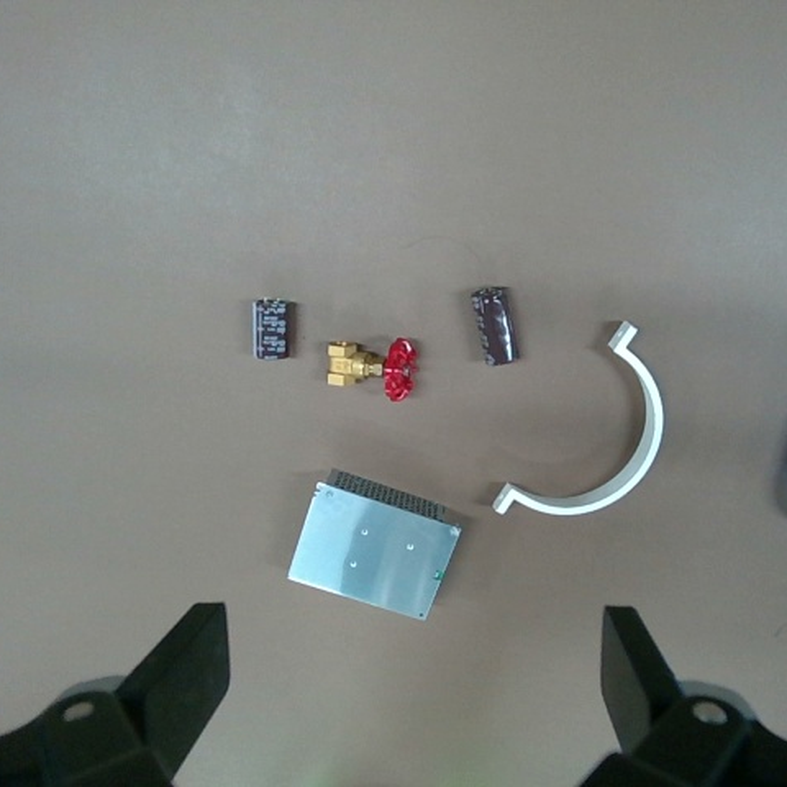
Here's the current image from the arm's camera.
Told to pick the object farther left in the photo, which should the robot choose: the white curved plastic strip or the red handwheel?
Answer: the red handwheel
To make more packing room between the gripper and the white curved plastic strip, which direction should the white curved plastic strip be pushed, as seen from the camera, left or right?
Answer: right
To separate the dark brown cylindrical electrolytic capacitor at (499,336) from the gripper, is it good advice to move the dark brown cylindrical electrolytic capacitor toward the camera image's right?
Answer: yes
